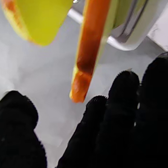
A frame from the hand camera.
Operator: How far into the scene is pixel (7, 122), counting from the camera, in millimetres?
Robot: around 95 mm
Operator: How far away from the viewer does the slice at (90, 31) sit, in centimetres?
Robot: around 12 cm
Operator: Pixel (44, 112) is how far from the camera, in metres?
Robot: around 0.74 m
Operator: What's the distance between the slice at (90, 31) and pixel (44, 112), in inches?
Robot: around 26 in
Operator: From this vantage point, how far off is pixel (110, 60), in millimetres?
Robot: around 816 mm
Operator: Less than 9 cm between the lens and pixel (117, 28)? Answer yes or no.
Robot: no
